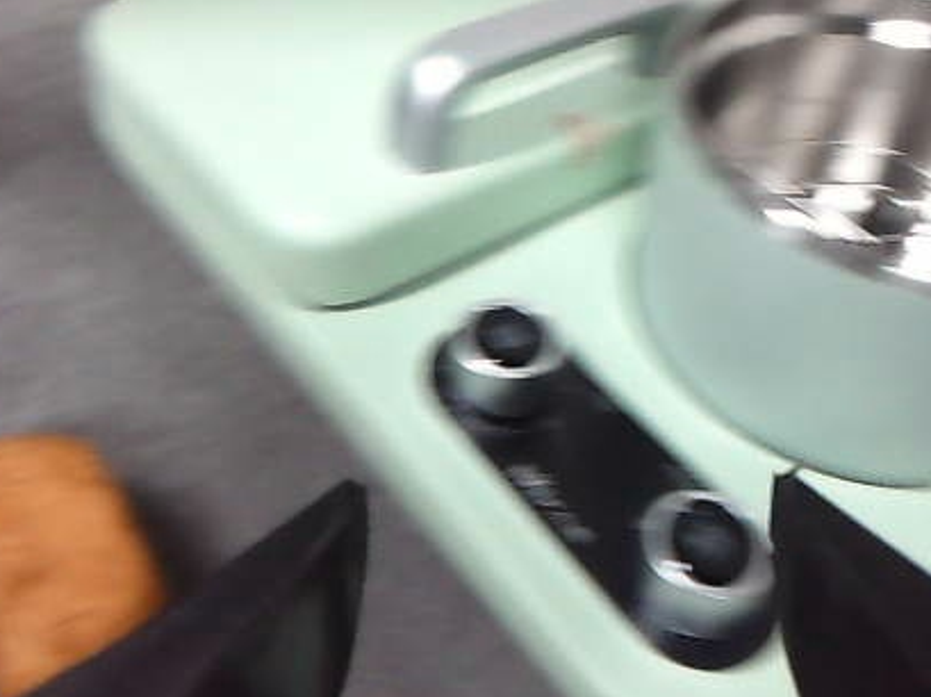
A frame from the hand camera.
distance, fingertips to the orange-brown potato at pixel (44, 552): 20.9 cm
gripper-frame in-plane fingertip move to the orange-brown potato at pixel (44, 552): 13.8 cm left and 9.7 cm down
